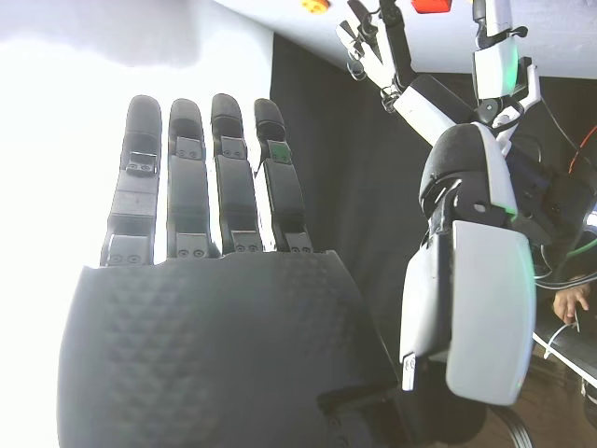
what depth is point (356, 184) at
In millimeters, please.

912 millimeters

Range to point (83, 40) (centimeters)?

36.0 centimeters

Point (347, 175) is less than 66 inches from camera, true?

Yes

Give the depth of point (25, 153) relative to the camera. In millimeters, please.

353 millimeters

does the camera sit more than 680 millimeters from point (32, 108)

No

